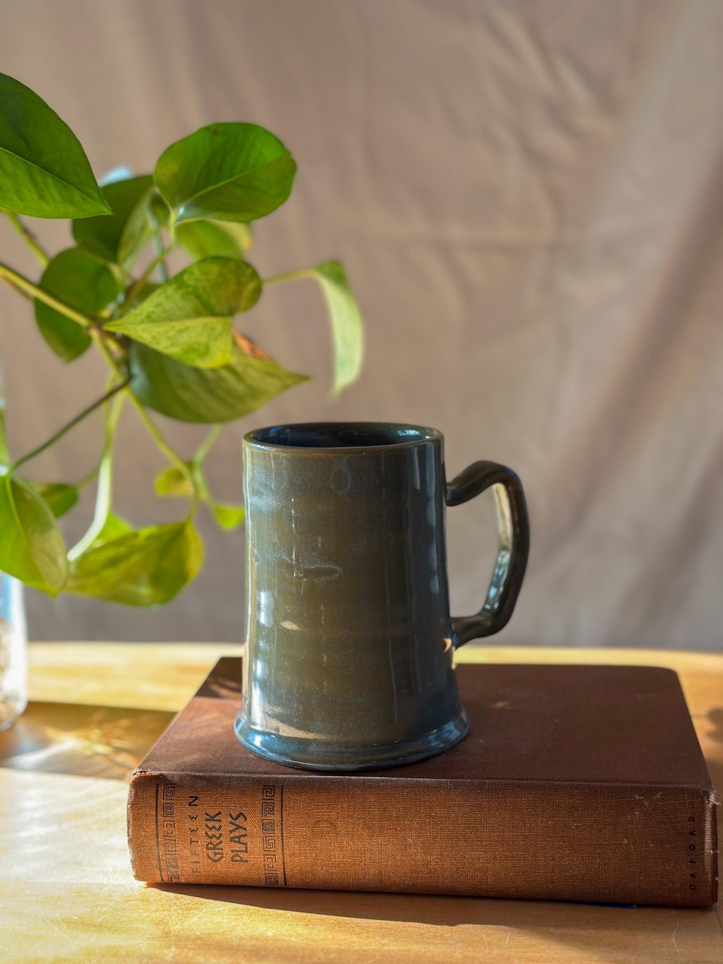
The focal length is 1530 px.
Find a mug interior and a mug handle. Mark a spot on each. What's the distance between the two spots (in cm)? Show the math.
Mug interior: at (341, 434), depth ≈ 59.4 cm
Mug handle: at (506, 549), depth ≈ 59.0 cm
Difference across the image ≈ 7.8 cm
Depth difference = 59.4 − 59.0 = 0.4 cm
Straight-line distance = √(difference across the image² + depth difference²) = √(7.8² + 0.4²) = 7.8 cm
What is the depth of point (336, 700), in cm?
54.6
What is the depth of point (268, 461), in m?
0.55
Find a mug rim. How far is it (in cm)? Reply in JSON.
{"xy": [340, 425], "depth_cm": 59.5}
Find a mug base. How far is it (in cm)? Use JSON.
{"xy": [346, 752], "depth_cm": 54.7}
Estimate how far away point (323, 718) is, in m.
0.55
